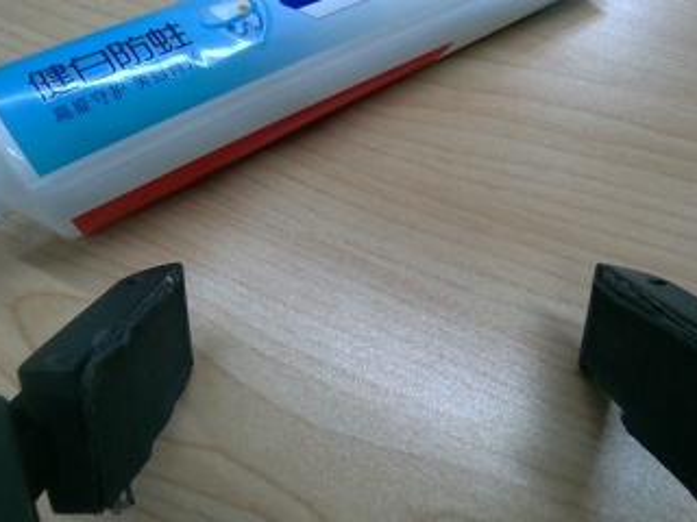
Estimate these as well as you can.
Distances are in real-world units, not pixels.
* **distance between pixel (460, 144) and pixel (153, 425):** 10.3 cm
* **line length the blue-white-red toothpaste tube at (208, 83) to pixel (454, 272):** 7.0 cm
* **sensor-to-blue-white-red toothpaste tube at (208, 83) distance:** 10.2 cm
* **viewer distance to pixel (153, 425):** 7.3 cm
* **farther of pixel (184, 66) and pixel (460, 144):** pixel (460, 144)
